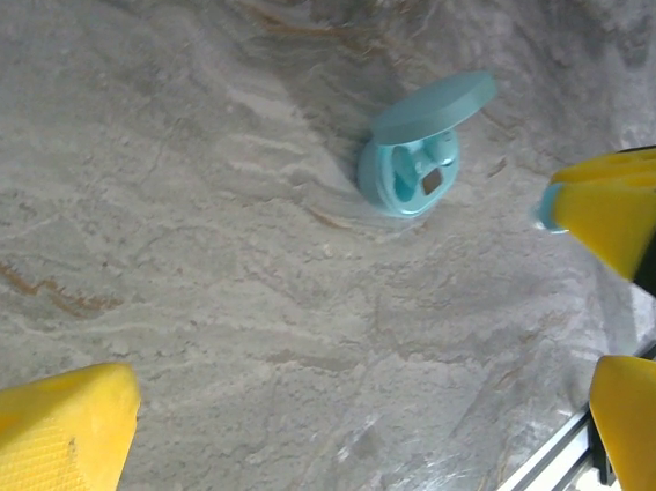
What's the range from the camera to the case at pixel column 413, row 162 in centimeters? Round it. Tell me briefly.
Depth: 20 centimetres.

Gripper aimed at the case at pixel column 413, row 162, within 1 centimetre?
No.

